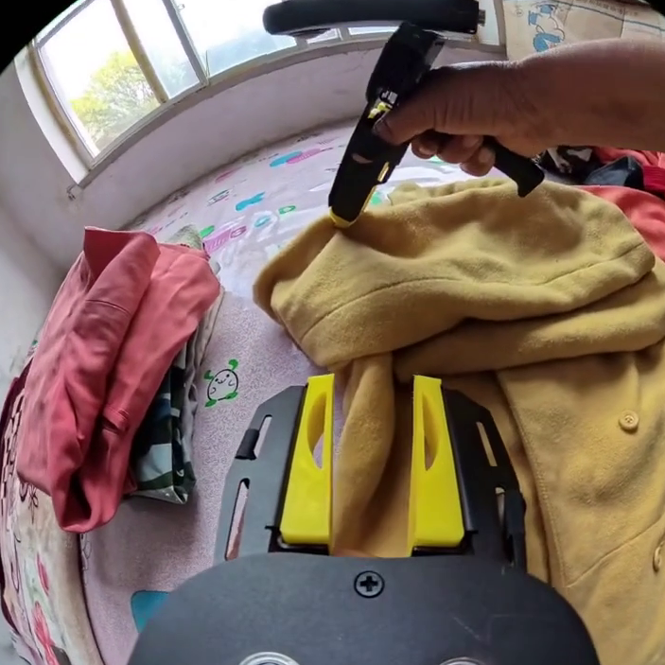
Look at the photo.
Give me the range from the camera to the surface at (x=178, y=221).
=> 85.3 cm.
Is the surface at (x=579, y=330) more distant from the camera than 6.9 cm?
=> Yes.
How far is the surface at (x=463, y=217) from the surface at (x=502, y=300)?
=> 11.8 cm.
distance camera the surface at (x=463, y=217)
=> 24.6 cm.
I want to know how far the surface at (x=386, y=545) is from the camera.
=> 13.3 cm.
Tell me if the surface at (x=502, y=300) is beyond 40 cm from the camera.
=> No.
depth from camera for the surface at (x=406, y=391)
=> 20.3 cm.
